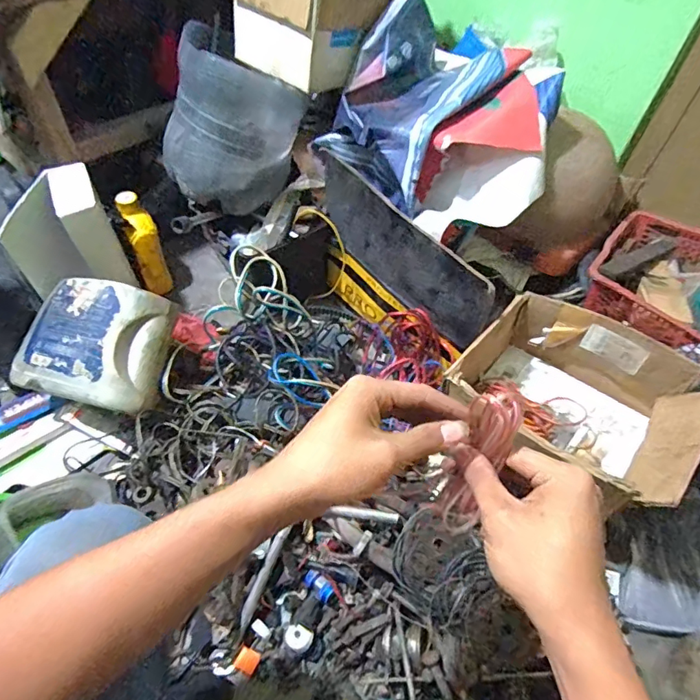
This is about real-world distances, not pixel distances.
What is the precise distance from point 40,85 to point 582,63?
3.093 ft

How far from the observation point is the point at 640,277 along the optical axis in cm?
78.7

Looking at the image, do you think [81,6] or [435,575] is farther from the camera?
[81,6]

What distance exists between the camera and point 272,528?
30.0 cm

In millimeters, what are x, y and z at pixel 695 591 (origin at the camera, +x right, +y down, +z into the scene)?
(533, 373, 757)

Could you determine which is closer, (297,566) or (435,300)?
(297,566)

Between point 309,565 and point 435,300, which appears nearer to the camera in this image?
point 309,565

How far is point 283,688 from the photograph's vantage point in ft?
2.21

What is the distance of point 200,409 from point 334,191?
0.47 m

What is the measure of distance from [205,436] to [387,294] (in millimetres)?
426

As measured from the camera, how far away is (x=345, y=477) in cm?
30.2

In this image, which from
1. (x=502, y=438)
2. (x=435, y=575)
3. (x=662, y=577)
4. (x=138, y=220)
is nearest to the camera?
(x=502, y=438)

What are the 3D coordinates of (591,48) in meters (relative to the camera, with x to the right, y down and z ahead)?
(0.417, -0.519, 0.847)

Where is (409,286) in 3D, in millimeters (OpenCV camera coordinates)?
(108, -115, 883)

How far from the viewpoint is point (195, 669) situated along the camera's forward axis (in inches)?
26.38

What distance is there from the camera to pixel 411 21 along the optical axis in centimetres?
79.1

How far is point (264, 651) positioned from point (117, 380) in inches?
17.60

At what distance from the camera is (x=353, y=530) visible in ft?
2.25

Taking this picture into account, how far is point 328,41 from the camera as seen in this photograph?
78.2 cm

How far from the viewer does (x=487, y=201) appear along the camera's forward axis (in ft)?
2.40

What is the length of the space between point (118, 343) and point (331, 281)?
446 mm

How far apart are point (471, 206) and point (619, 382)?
36.1 centimetres

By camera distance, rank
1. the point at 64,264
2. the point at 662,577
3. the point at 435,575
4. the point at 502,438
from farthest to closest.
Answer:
the point at 64,264, the point at 662,577, the point at 435,575, the point at 502,438
